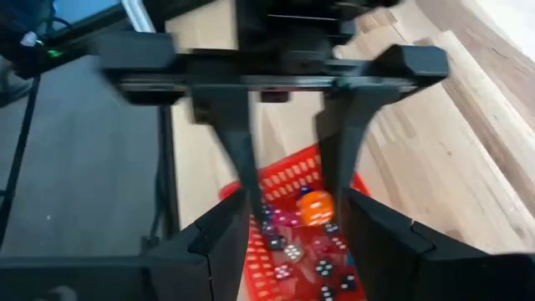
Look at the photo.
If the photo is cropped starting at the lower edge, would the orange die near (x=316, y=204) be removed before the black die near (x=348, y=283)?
No

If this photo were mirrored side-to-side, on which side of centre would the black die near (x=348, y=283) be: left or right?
Left

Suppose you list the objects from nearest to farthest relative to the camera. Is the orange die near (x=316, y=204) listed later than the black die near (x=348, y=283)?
No

